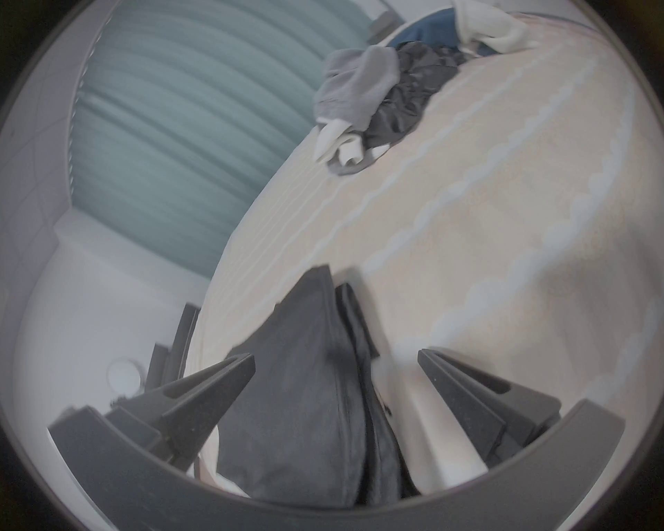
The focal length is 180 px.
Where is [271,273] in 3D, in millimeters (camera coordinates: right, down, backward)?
(-107, 13, -310)

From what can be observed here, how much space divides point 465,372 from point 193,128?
6.080 ft

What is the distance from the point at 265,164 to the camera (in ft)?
4.346

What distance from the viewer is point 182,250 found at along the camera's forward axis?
6.132 ft

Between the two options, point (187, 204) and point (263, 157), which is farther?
point (187, 204)

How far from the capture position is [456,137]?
13.0cm

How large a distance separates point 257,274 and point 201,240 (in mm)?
2020

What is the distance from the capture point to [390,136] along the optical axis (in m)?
0.190

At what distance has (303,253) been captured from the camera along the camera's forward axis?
24.9 centimetres

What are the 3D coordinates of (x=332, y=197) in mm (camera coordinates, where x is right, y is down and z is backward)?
(1, -104, -262)

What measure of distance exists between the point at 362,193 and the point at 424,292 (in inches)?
5.75

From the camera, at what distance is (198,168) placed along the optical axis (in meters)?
1.231

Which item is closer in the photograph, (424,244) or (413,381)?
(413,381)

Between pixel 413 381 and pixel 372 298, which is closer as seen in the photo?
pixel 413 381

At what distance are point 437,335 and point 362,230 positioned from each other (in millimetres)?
120

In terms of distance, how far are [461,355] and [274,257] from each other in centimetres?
31.9

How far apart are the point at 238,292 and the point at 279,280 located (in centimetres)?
23.9

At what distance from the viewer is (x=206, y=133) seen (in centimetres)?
103.0

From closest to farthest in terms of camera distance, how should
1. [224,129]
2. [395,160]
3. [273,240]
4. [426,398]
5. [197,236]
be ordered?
[426,398]
[395,160]
[273,240]
[224,129]
[197,236]

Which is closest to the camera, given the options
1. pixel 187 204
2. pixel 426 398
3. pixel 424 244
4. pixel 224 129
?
pixel 426 398

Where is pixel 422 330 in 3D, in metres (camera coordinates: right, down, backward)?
(0.054, 0.039, -0.097)

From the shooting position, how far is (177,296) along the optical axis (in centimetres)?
187.8

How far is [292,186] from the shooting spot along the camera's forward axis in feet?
1.614
